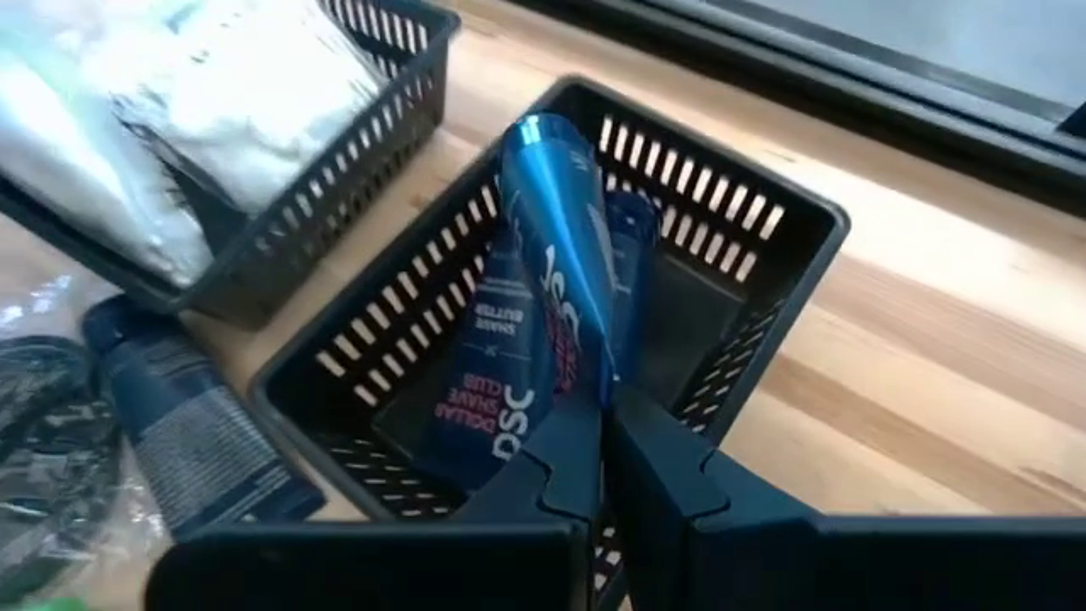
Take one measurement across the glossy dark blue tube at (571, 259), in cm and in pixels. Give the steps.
Actual span ≈ 1.9 cm
Edge pixels: (527, 266), (611, 254)
Span in the image = sqrt((611 - 527)^2 + (266 - 254)^2) = 85 px
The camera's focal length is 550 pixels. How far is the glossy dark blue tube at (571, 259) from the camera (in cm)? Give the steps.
Depth = focal length * actual span / span in the image = 550 * 1.9 / 85 = 12.3 cm
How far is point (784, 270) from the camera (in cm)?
18.7
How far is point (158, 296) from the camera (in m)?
0.169
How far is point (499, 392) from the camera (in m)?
0.176
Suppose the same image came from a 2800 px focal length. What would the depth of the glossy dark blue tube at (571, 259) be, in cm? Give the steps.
Depth = focal length * actual span / span in the image = 2800 * 1.9 / 85 = 62.6 cm
